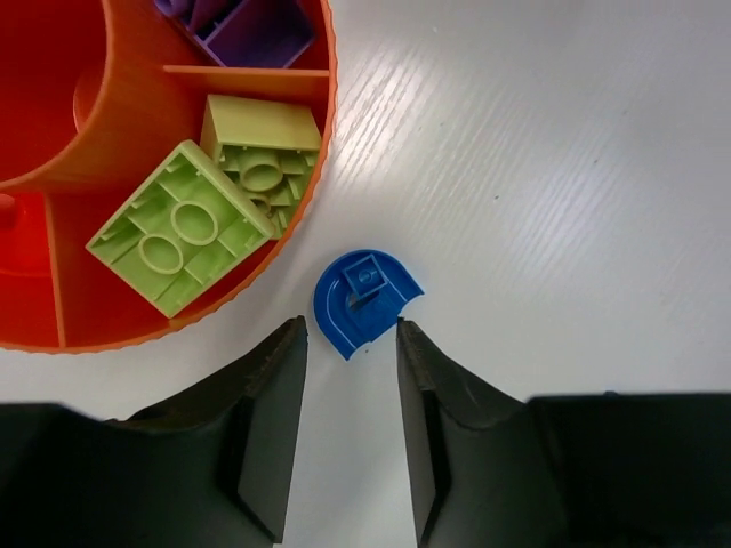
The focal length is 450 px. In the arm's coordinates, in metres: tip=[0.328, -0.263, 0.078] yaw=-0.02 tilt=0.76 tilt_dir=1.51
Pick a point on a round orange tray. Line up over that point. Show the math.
Round orange tray: at (105, 88)
Where the gripper would land: (350, 301)
Gap right in the picture ≈ -0.047 m
Gap up in the picture ≈ 0.063 m
Picture right, in the arm's axes = (cos(yaw), sin(yaw)) = (cos(-0.02), sin(-0.02)) = (1.000, -0.020)
Picture up, in the arm's axes = (-sin(yaw), cos(yaw)) = (0.020, 1.000)
Move = gap right * picture right + gap up * picture up = -0.047 * (1.000, -0.020) + 0.063 * (0.020, 1.000) = (-0.046, 0.064) m
Target = tip + move = (0.328, -0.263) + (-0.046, 0.064) = (0.282, -0.199) m
Length of the move = sqrt((-0.046)^2 + 0.064^2) = 0.079 m
Lined up to begin with (within 0.02 m)? 0.079 >= 0.02, so no
